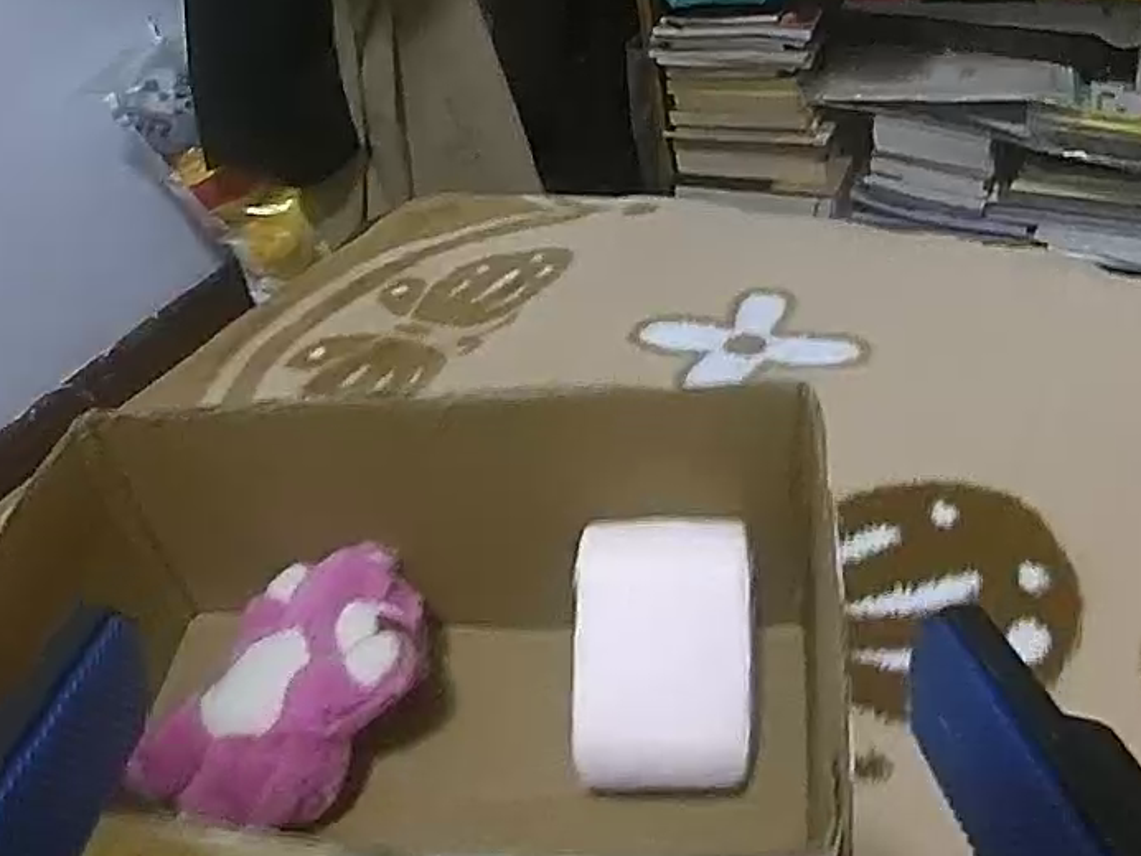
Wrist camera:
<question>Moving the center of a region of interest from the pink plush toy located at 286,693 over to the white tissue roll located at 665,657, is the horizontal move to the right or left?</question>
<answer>right</answer>
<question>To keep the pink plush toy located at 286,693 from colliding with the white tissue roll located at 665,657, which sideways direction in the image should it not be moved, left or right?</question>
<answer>right</answer>
